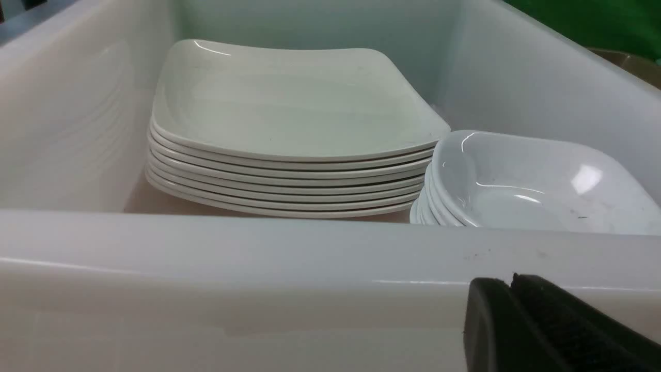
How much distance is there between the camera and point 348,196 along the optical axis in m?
0.337

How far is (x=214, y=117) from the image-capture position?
42.2 centimetres

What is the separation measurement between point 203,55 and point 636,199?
402 mm

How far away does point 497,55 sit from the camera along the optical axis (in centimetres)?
47.8

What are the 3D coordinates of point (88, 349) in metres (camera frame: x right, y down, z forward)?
(-0.075, 0.049, 0.145)

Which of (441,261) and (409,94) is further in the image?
(409,94)

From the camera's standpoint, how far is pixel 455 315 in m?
0.139

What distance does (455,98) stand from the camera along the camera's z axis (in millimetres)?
578

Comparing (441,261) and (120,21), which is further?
(120,21)

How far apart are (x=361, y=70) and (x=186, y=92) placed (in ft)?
0.594

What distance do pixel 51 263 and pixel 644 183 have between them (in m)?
0.314

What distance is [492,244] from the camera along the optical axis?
151mm

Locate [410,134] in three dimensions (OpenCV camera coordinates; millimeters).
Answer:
(68, -50, 404)

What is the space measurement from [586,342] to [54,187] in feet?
0.935

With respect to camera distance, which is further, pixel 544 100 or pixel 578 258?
pixel 544 100

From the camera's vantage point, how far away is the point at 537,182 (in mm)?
301

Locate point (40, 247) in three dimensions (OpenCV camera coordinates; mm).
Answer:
(-82, 16, 131)

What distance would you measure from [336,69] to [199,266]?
40.2 cm

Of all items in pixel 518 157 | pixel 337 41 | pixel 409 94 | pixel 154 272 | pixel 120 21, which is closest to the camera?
pixel 154 272

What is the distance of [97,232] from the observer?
0.137 meters

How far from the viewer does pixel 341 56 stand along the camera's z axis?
1.675 ft

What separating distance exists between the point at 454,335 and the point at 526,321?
5.0cm

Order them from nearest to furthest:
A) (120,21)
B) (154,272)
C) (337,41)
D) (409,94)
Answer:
(154,272) → (120,21) → (409,94) → (337,41)
